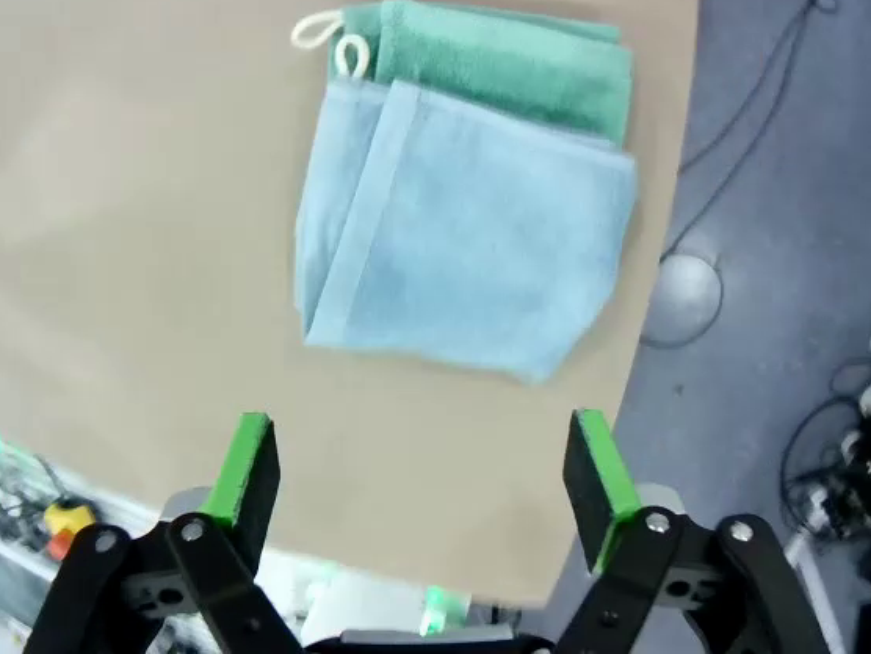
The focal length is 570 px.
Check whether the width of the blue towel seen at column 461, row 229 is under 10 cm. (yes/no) No.
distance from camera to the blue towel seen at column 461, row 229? Approximately 31.3 cm.
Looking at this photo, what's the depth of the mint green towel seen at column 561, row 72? Around 29.0 cm.
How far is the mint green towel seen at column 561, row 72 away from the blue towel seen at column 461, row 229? Approximately 10.5 cm.
